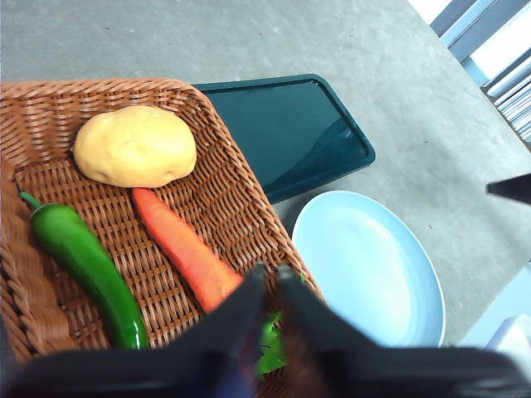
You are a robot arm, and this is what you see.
**Question:** Viewed in portrait after a clockwise quarter-turn, does the potato seen at [133, 146] lie toward the bottom or top?
**Answer:** top

**Question:** A crop window is centered on the carrot seen at [187, 245]. To re-center it on the green pepper seen at [84, 256], which way should it slide, right or left?
**Answer:** left

**Question:** Moving a pointer rightward across the image, is the carrot seen at [187, 245] reached after the green pepper seen at [84, 256]?
**Answer:** yes

